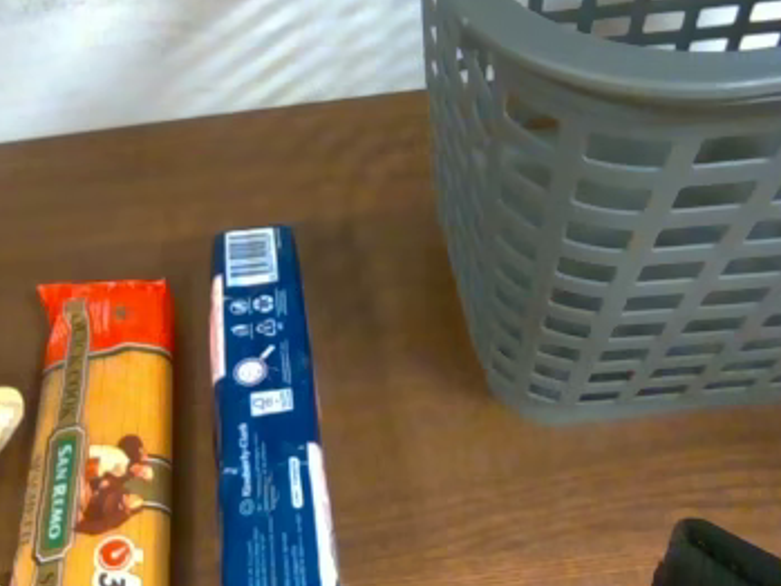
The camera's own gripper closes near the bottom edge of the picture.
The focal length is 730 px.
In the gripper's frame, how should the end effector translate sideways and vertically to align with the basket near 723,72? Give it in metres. right by 0.117 m; up by 0.043 m
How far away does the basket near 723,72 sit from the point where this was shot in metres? about 0.200 m
